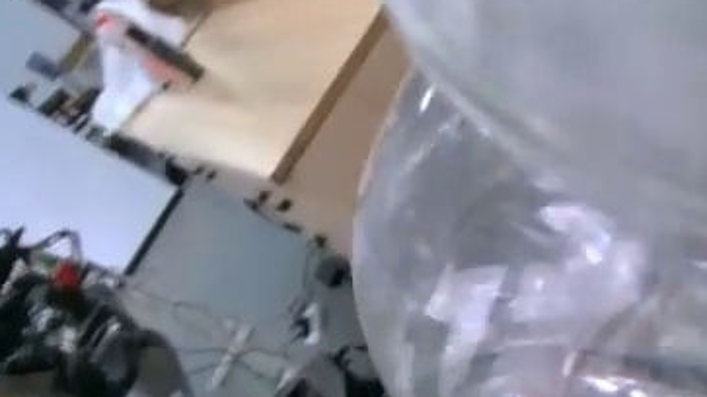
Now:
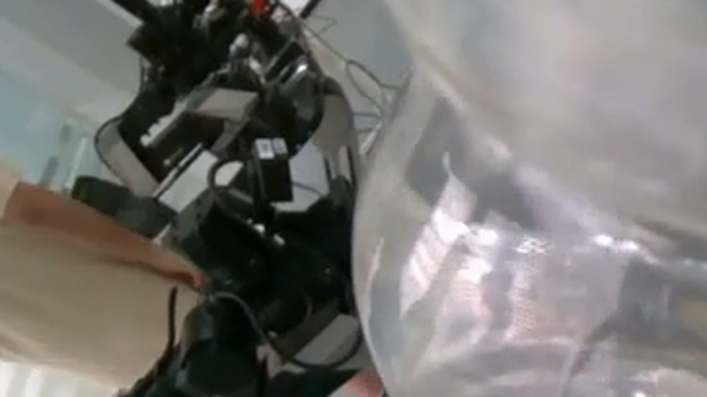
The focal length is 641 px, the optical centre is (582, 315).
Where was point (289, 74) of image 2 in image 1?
[98, 339]
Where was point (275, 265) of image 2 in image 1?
out of view
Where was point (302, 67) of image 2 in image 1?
[114, 328]
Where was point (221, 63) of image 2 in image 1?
[14, 348]
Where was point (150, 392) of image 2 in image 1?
out of view
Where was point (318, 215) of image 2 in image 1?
out of view
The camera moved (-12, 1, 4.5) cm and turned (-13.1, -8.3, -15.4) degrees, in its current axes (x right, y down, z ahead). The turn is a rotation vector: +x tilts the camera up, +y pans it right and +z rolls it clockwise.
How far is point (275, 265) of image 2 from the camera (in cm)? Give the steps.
Match in image 1: out of view, so can't triangulate
Depth ≈ 51.1 cm
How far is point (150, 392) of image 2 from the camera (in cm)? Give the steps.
Match in image 1: out of view, so can't triangulate
Depth ≈ 53.6 cm
